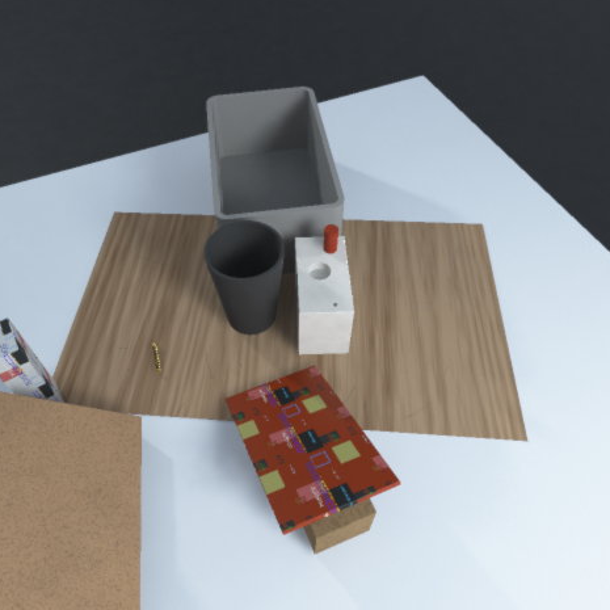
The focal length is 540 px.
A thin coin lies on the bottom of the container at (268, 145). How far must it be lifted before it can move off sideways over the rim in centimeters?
8.5 cm.

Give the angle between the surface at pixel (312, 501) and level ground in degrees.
24°.

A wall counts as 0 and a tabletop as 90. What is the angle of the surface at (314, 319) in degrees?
2°.

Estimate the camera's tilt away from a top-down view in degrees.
36°.

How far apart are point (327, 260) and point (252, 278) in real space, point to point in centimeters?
8.7 cm.

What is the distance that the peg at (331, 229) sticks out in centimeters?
2.6 cm.

